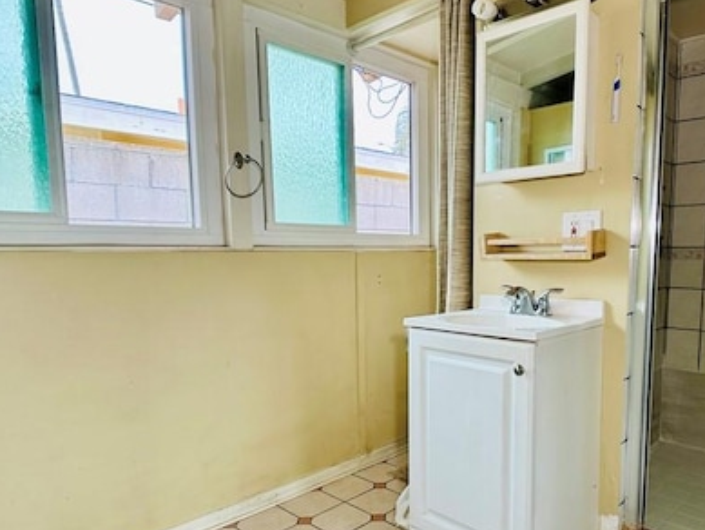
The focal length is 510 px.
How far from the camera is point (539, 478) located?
1353 mm

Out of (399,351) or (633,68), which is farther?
(399,351)

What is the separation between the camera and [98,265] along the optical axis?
6.21 feet

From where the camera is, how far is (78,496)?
1.83 m

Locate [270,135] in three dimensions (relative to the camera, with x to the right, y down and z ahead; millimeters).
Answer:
(-327, -544, 2340)

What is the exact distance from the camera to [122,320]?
193cm

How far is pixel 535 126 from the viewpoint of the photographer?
1.77 metres

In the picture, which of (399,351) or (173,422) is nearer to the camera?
(173,422)

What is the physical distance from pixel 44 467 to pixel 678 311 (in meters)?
2.91

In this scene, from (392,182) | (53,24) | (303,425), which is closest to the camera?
(53,24)

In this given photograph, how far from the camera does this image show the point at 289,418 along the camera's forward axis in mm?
2332

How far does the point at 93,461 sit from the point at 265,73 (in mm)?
1647

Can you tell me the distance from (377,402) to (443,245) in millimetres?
1002

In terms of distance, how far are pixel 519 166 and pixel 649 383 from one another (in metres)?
0.88

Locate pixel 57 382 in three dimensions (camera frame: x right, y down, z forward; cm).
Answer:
(-95, 40, 181)

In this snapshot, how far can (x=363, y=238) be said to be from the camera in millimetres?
2642

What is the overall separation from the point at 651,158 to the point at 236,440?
1904 millimetres

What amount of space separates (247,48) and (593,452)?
207 cm

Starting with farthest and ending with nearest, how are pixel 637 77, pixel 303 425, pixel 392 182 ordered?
1. pixel 392 182
2. pixel 303 425
3. pixel 637 77

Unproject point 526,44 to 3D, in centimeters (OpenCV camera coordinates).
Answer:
(62, -76, 180)

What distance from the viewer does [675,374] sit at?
8.32 feet

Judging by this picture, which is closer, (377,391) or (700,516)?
(700,516)

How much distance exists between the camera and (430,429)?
1629 mm
